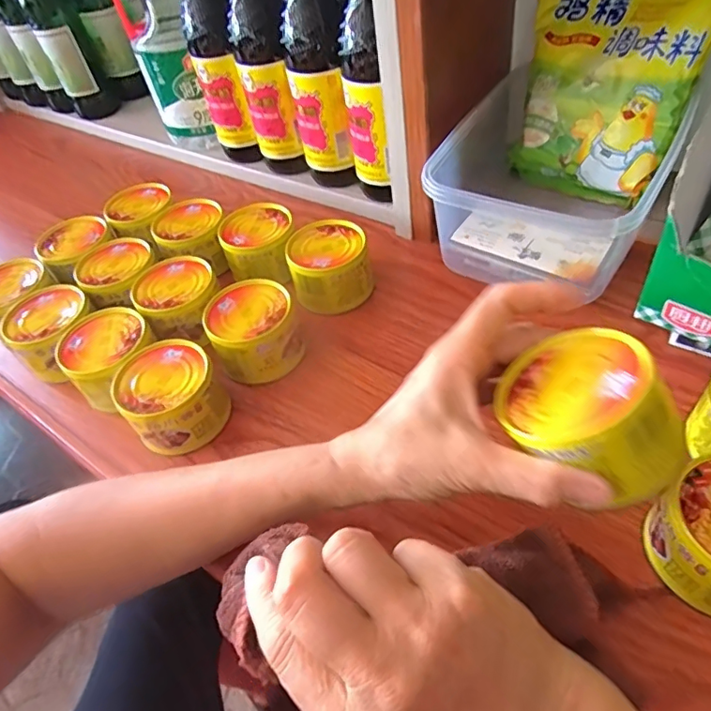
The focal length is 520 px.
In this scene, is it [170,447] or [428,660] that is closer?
[428,660]

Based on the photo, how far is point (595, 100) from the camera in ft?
1.49

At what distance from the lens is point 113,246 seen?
0.50 m

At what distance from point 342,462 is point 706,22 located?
1.436ft

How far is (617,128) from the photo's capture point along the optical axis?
44.7 cm

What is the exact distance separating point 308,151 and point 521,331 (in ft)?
1.20

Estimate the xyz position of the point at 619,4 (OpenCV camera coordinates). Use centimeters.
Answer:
(22.2, -29.5, 43.9)

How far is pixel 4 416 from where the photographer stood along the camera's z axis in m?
1.73

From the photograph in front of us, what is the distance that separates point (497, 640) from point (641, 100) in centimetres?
44.0

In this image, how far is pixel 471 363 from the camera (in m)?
0.26

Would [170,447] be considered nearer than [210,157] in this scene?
Yes

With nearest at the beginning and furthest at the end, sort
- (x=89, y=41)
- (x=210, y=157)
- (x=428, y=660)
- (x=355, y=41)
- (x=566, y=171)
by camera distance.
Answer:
(x=428, y=660) → (x=355, y=41) → (x=566, y=171) → (x=210, y=157) → (x=89, y=41)

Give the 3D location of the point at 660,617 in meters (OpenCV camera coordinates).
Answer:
(0.167, 0.143, 0.285)

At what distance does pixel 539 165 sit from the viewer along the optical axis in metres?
0.51

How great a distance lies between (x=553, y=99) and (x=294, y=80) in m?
0.24

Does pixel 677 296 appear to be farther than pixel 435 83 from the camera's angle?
No

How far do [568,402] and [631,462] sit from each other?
3.6 cm

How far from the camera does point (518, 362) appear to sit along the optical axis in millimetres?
277

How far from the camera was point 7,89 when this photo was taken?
0.96 meters

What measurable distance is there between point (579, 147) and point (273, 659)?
1.547 feet

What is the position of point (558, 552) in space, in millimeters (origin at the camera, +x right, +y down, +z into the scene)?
(99, 96, 255)

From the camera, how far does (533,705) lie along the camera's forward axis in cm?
19.3

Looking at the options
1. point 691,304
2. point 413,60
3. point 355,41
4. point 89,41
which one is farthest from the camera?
point 89,41
